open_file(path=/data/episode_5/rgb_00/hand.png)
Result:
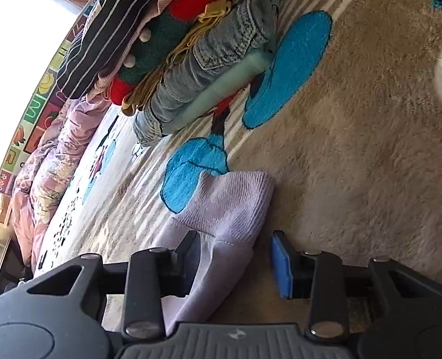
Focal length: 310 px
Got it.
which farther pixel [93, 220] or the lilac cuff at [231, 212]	pixel [93, 220]
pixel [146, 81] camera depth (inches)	12.8
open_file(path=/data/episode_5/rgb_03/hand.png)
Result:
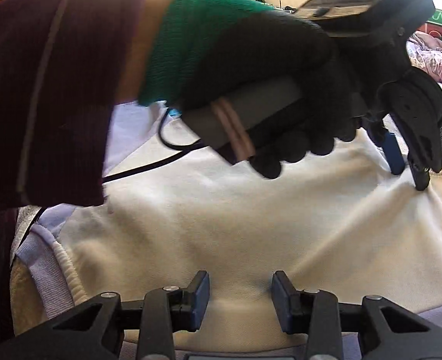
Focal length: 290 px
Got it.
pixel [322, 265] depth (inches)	5.9
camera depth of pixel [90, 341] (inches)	2.3
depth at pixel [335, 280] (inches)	5.5
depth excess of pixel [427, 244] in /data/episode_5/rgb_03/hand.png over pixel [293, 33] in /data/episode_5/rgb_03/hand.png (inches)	1.5
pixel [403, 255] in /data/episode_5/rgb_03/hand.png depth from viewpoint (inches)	5.8
